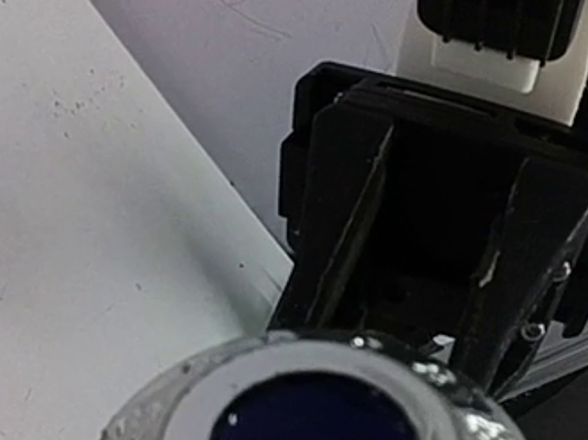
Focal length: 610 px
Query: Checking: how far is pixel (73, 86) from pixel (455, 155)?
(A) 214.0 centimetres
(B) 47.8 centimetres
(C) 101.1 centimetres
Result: B
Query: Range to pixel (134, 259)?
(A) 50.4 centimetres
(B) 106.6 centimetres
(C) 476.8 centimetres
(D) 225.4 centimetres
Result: A
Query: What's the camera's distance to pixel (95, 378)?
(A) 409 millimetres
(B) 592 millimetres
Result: A
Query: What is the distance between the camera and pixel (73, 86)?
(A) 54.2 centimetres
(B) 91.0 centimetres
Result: A
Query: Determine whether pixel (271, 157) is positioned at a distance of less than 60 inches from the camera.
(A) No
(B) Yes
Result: B
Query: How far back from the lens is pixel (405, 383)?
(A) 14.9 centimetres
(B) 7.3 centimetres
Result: B
